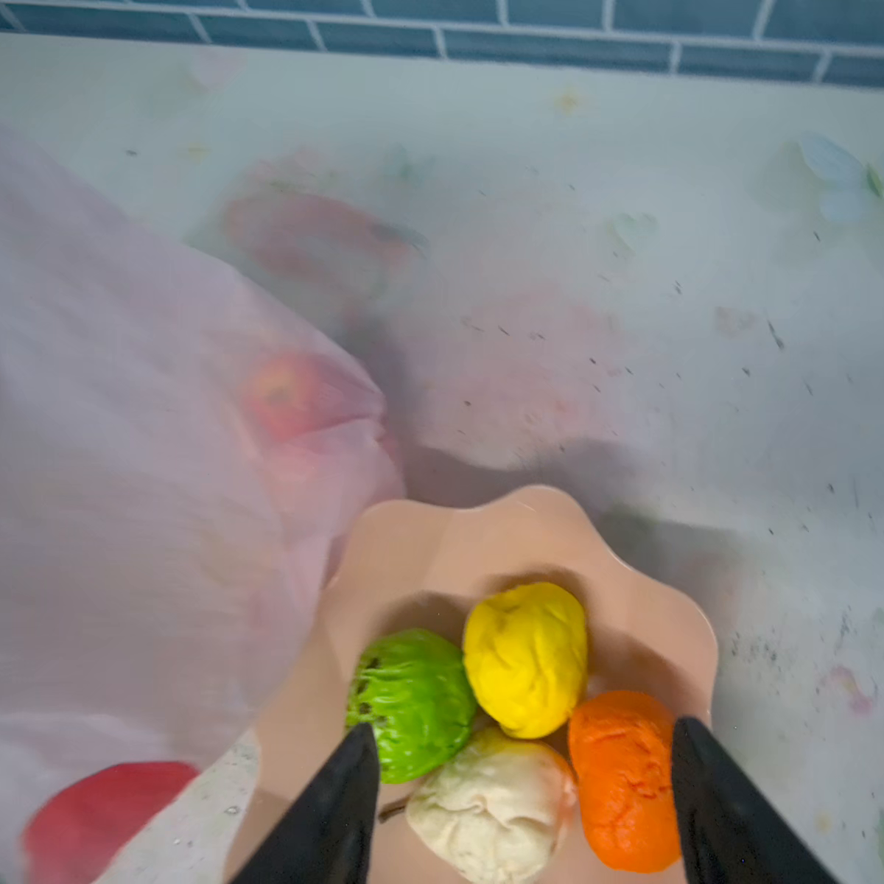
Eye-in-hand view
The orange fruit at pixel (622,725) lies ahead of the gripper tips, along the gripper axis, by 0.088 meters.
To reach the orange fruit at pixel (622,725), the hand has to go right.
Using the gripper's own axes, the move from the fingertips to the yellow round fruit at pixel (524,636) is 0.005 meters to the right, 0.095 meters down and 0.121 meters forward.
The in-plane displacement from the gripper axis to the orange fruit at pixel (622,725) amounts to 0.049 meters to the right and 0.113 meters down.
